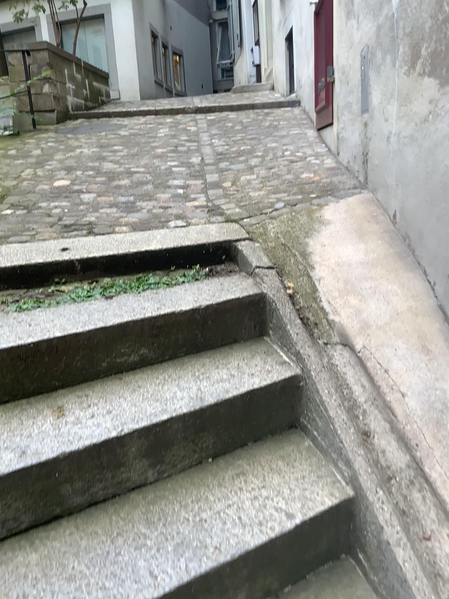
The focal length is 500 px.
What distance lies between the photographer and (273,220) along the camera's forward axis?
236 cm

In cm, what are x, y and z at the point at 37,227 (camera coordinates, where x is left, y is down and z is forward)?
(89, -32, 239)

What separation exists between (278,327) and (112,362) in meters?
0.57

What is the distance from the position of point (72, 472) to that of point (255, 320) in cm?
83

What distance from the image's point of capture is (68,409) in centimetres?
133

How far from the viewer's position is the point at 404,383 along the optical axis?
1.39 m

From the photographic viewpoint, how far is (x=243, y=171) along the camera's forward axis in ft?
10.5

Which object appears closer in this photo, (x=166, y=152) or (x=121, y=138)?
(x=166, y=152)

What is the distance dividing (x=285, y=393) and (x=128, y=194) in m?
1.78

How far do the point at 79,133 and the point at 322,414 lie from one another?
4.29m

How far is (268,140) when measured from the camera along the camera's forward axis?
4.00 m

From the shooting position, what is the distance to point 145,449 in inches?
51.4

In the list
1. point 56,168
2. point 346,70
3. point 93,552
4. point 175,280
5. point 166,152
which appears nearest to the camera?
point 93,552

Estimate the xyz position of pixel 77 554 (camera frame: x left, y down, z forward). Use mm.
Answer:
(319, 571, 1085)

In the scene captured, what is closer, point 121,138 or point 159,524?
point 159,524

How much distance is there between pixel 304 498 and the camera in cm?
123

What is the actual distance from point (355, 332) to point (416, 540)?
619mm

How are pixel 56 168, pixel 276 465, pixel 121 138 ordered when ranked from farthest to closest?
pixel 121 138
pixel 56 168
pixel 276 465

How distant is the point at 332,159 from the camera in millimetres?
3303

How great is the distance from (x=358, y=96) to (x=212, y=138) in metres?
1.75

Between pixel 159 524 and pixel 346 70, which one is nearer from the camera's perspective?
pixel 159 524

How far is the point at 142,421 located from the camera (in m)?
1.29

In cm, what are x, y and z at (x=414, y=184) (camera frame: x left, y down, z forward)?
(-71, -40, 186)
